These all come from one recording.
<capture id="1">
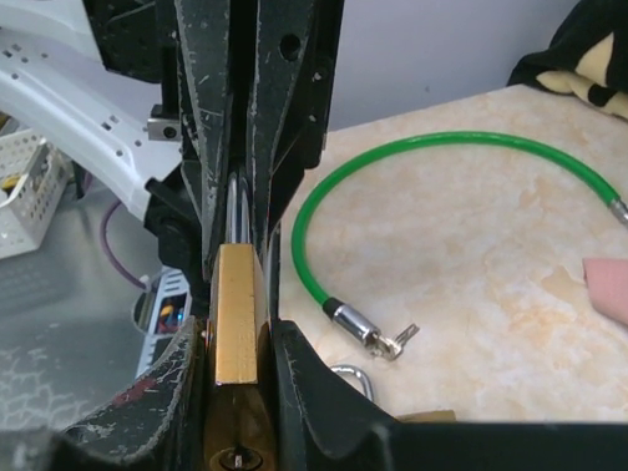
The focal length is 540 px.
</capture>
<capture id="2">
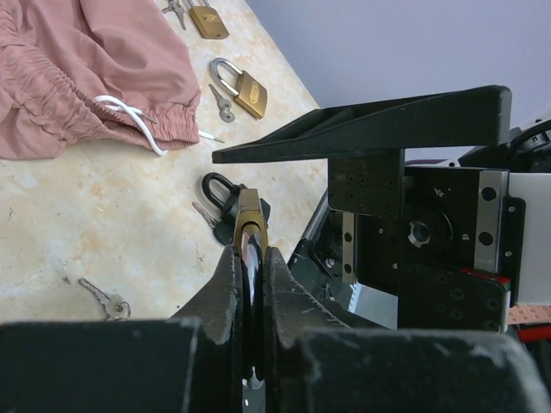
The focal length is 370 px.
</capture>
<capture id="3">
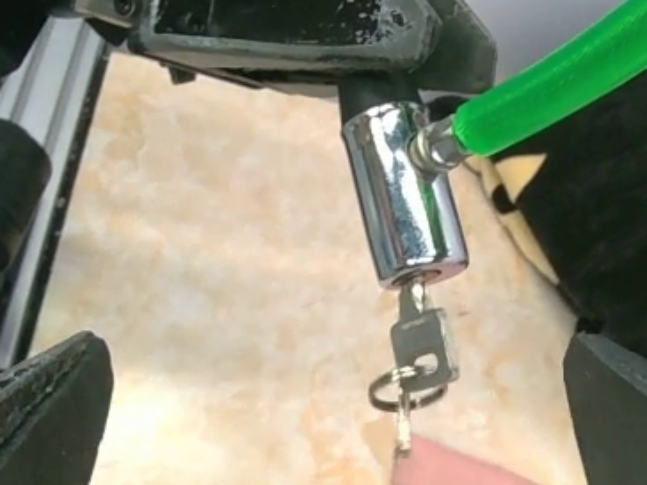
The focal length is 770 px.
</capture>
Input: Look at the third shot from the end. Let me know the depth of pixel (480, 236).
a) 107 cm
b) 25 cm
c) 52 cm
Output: c) 52 cm
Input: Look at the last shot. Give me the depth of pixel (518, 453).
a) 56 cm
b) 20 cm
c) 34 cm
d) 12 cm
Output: a) 56 cm
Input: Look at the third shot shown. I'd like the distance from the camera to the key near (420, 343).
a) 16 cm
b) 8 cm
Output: a) 16 cm
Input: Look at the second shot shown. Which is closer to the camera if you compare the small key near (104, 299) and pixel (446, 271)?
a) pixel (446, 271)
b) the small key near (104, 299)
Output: a) pixel (446, 271)
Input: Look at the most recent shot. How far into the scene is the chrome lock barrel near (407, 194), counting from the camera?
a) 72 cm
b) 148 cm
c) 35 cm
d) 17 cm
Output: d) 17 cm
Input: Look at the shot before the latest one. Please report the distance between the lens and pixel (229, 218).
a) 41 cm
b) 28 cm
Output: a) 41 cm
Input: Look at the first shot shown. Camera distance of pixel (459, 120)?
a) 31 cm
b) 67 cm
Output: b) 67 cm
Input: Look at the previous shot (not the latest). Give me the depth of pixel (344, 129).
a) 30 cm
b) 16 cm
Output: b) 16 cm
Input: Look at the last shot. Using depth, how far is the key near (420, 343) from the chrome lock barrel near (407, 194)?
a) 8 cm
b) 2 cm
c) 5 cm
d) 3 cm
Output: d) 3 cm
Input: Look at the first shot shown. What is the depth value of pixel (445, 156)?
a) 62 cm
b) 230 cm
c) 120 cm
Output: a) 62 cm
